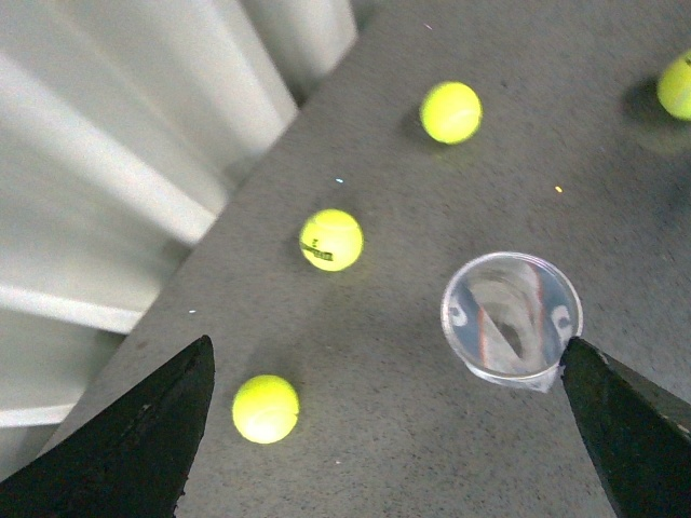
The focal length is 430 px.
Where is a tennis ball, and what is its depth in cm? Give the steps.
Location: (449, 108)
Edges: (429, 134), (472, 90)
Apparent span = √((472 − 429)² + (134 − 90)²) = 62 px
True span ≈ 6.7 cm
Depth = focal length × true span ÷ apparent span = 430 × 6.7 ÷ 62 = 46.5 cm
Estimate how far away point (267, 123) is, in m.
0.559
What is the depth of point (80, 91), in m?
0.355
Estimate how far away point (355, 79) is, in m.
0.612
